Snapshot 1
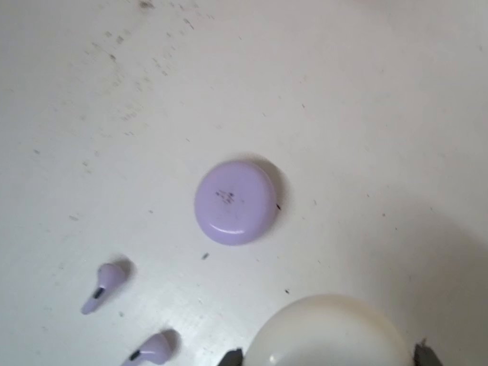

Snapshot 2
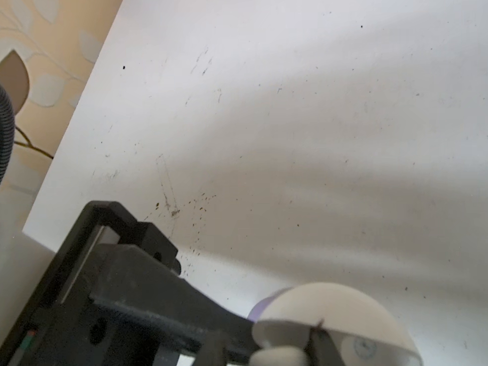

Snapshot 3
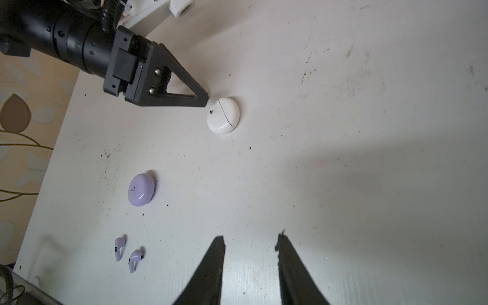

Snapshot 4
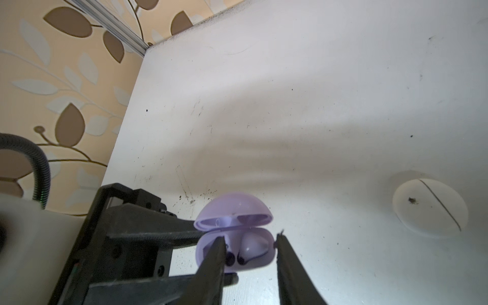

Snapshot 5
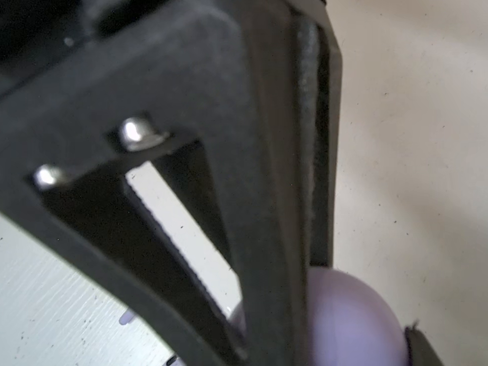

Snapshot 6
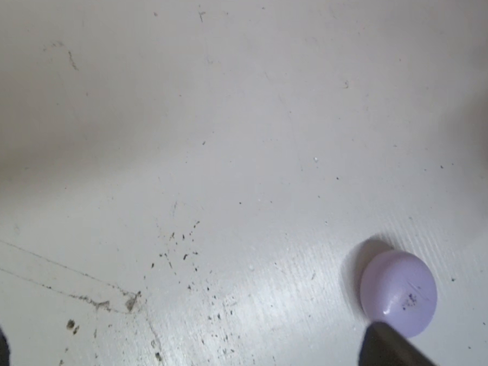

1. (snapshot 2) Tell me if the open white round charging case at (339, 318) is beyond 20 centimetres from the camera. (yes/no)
no
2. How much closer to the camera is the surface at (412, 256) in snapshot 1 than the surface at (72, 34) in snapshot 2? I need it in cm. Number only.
48.6
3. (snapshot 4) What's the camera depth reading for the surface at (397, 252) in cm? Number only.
17.0
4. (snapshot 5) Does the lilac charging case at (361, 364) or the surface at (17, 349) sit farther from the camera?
surface at (17, 349)
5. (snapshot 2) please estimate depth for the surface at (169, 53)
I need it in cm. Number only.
48.0
